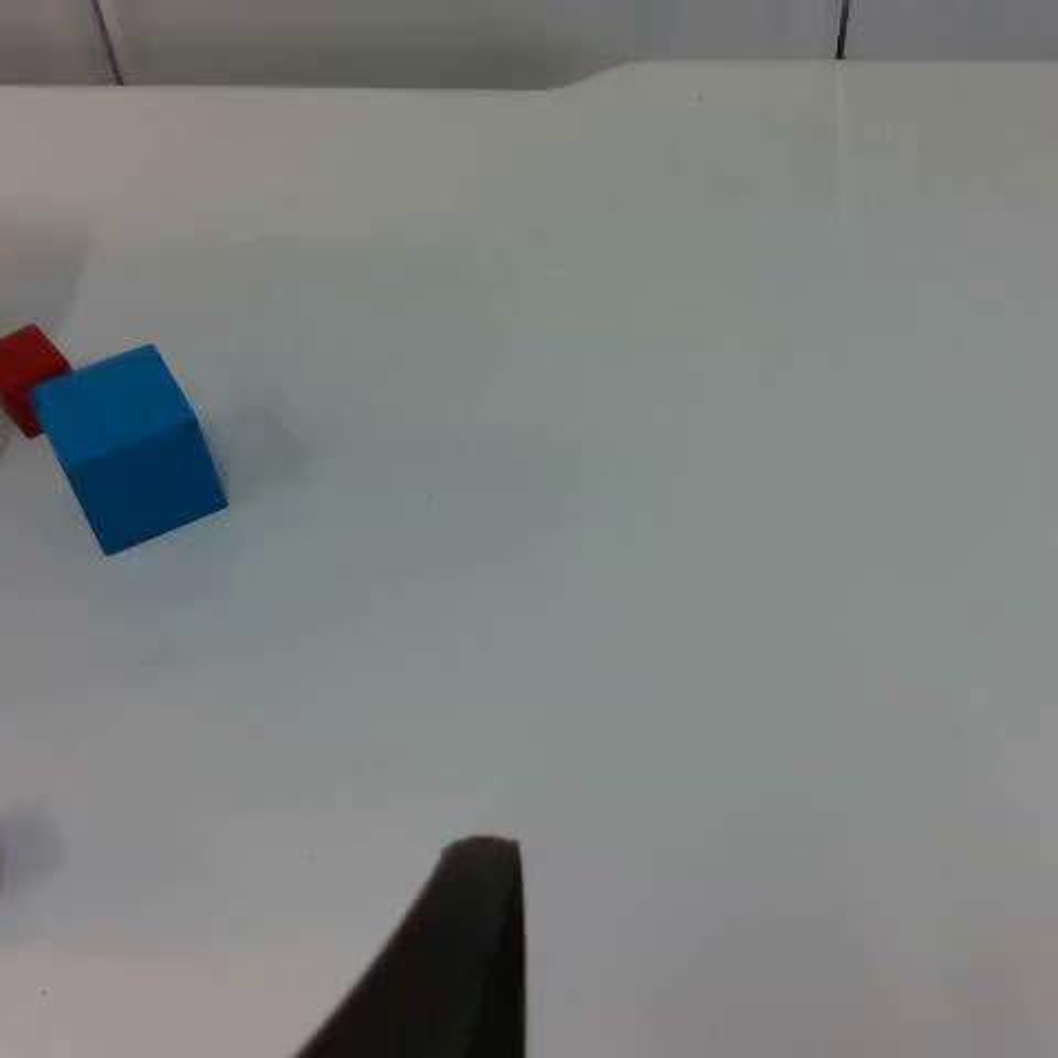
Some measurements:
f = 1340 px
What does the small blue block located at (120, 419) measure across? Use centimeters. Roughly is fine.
Something like 5 centimeters.
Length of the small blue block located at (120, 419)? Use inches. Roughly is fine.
I make the small blue block located at (120, 419) about 3 inches.
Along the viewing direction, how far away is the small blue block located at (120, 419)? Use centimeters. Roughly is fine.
It's roughly 49 centimeters from the lens.
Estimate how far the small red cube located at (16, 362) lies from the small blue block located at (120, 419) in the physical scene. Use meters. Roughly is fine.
Somewhere around 0.09 meters.
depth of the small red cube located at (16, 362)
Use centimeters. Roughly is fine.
It's about 54 centimeters away.
